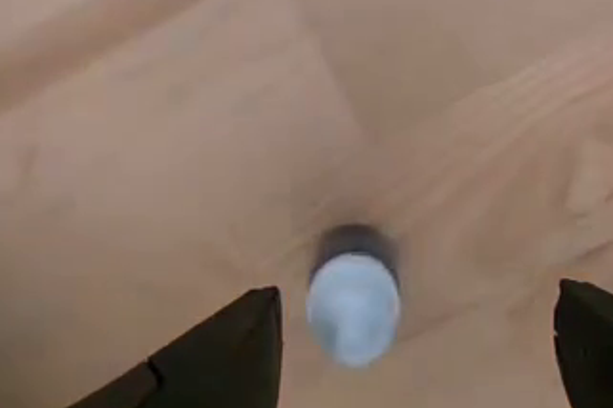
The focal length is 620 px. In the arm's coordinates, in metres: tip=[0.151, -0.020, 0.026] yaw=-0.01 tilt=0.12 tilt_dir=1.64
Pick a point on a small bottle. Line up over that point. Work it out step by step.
Small bottle: pixel (354, 306)
Spot straight below the gripper: (402, 236)
Error right in the image ~ -0.011 m
Error up in the image ~ -0.004 m
Image right, in the arm's axes = (cos(yaw), sin(yaw)) = (cos(-0.01), sin(-0.01)) = (1.000, -0.010)
Image up, in the arm's axes = (-sin(yaw), cos(yaw)) = (0.010, 1.000)
Move = error right * image right + error up * image up = -0.011 * (1.000, -0.010) + (-0.004) * (0.010, 1.000) = (-0.011, -0.004) m
Goal = tip + move = (0.151, -0.020) + (-0.011, -0.004) = (0.140, -0.024) m
Distance to move = sqrt((-0.011)**2 + (-0.004)**2) = 0.012 m
Lined up before the move (within 0.02 m)? 0.012 < 0.02, so yes
